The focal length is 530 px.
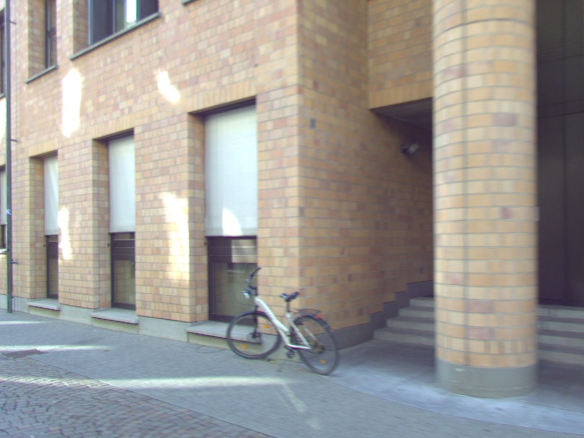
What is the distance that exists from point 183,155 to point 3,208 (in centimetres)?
848

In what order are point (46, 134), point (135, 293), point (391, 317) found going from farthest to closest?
point (46, 134), point (135, 293), point (391, 317)

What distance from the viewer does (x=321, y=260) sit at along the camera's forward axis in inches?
272

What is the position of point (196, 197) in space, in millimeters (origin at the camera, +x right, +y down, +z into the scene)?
(-1463, -315, 8243)

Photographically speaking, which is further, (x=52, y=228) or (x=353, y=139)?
(x=52, y=228)

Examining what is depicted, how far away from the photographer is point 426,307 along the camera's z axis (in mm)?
8375

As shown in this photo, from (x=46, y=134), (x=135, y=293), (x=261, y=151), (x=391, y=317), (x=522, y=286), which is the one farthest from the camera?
(x=46, y=134)

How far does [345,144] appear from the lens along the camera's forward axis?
7405 millimetres

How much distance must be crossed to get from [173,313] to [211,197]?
1855 millimetres

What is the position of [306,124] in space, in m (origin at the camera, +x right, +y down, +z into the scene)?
(0.19, -1.16, 6.78)

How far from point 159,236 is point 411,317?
4218 mm

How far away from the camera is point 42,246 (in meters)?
12.4

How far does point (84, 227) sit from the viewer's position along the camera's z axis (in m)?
10.3

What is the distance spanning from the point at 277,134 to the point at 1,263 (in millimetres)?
9765

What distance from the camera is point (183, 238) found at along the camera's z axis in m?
8.16

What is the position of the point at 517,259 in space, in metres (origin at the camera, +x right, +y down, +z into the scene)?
(2.13, 0.37, 4.86)

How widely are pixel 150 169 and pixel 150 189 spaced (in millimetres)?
322

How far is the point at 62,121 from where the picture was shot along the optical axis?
1107 centimetres

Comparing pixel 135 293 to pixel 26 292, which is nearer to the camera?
pixel 135 293

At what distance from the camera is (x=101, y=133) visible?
32.4 feet

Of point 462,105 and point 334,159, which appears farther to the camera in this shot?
point 334,159

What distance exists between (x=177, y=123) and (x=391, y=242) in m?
3.79

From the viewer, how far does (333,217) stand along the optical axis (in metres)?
7.17
